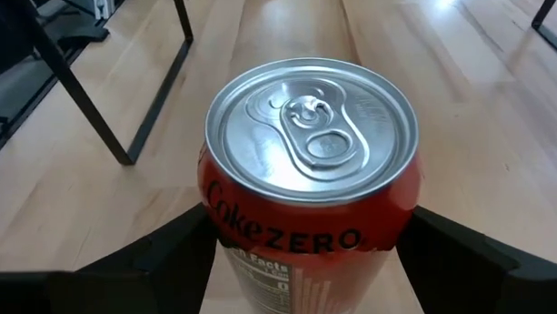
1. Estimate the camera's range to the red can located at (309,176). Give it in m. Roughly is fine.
Measured from the camera, the red can located at (309,176) is 0.07 metres away.
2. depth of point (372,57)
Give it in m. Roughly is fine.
Looking through the camera, point (372,57) is about 0.32 metres away.
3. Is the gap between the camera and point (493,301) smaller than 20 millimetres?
No
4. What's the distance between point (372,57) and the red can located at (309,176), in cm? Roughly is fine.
The real-world distance between point (372,57) and the red can located at (309,176) is approximately 29 centimetres.
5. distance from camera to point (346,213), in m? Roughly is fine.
The distance between the lens and point (346,213) is 0.07 metres.
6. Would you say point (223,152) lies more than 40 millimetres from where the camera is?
Yes
